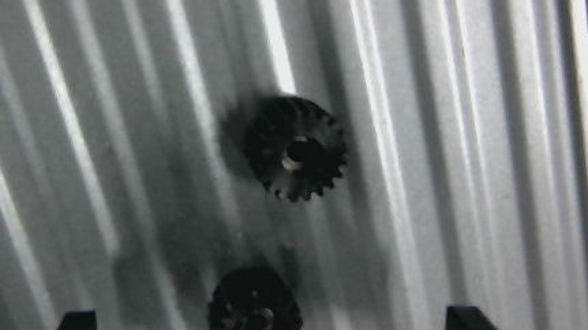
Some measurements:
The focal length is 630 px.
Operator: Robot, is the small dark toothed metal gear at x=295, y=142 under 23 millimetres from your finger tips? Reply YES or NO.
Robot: NO
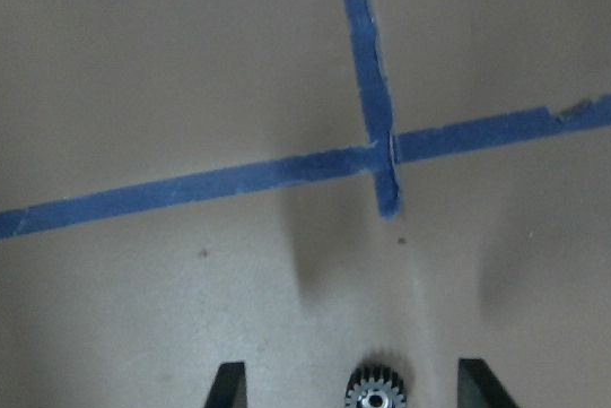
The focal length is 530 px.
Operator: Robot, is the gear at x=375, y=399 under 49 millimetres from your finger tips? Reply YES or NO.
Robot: YES
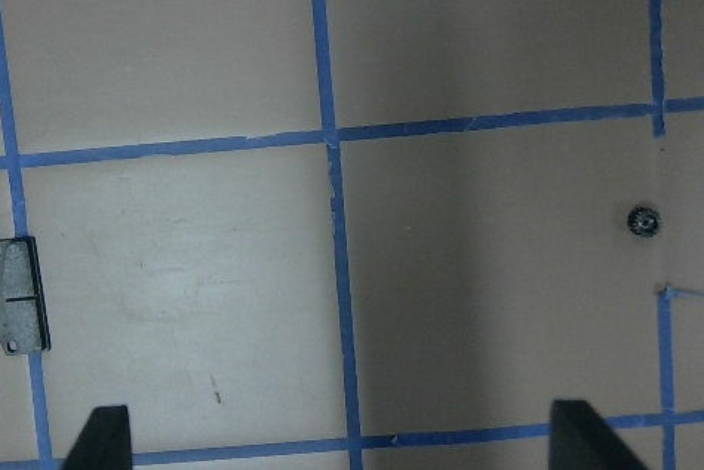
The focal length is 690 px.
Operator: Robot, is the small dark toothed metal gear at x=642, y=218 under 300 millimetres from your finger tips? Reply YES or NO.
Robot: NO
